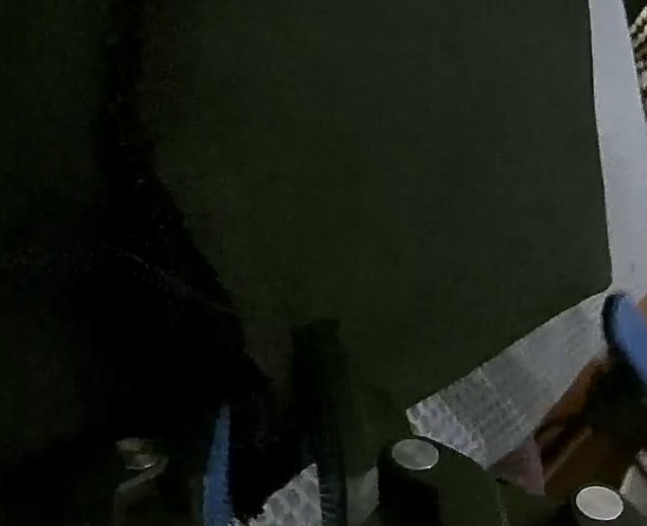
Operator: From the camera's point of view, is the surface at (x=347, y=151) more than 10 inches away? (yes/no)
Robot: no
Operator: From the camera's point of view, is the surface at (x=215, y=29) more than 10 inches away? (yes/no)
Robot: no
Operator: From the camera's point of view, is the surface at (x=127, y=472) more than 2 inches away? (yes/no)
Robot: yes
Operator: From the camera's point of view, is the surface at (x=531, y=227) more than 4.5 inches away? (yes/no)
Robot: yes
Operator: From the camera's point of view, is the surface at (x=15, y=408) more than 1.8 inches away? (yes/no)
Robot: yes
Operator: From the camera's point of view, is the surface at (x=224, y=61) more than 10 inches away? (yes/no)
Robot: no
